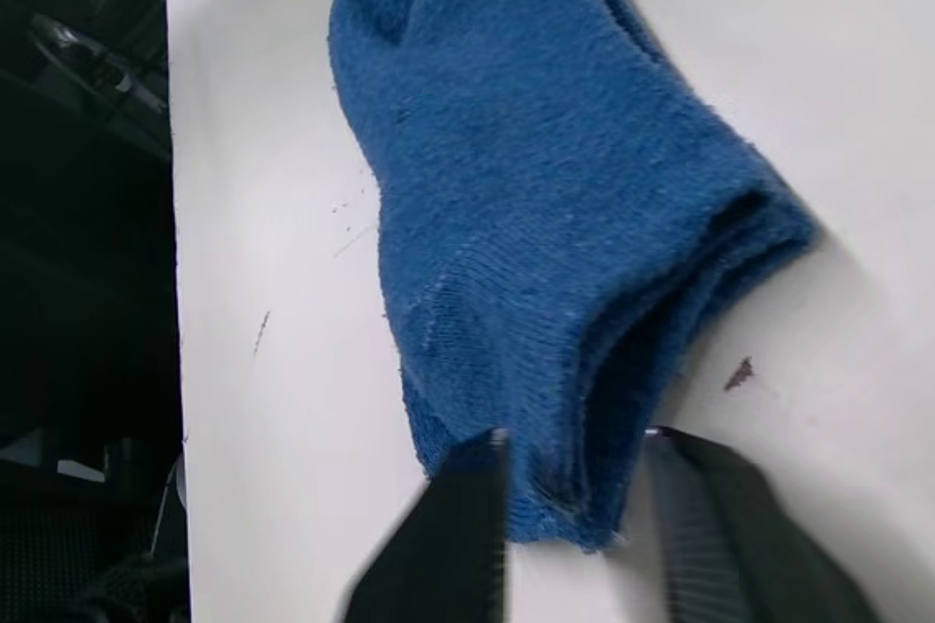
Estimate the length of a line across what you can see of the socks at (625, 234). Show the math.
Actual span: about 8.3 cm
Edge pixels: (383, 287), (797, 197)
Span in the image = sqrt((797 - 383)^2 + (287 - 197)^2) = 424 px
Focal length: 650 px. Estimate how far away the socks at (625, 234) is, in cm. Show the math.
Depth = focal length * actual span / span in the image = 650 * 8.3 / 424 = 12.7 cm
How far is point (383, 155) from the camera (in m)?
0.154
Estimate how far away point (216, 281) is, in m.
0.224
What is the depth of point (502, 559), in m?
0.072
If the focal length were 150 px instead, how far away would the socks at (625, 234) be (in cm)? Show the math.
Depth = focal length * actual span / span in the image = 150 * 8.3 / 424 = 2.9 cm
